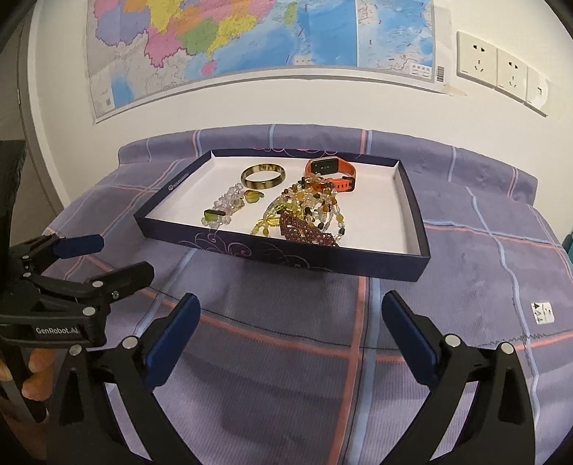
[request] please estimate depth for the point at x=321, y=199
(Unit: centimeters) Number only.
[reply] 24.3
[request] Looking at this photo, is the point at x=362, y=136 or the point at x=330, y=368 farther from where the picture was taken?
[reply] point at x=362, y=136
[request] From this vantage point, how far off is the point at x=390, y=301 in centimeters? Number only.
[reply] 10.0
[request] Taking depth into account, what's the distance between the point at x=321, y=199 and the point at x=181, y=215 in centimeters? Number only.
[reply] 17.2
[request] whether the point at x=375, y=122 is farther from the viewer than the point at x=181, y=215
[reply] yes
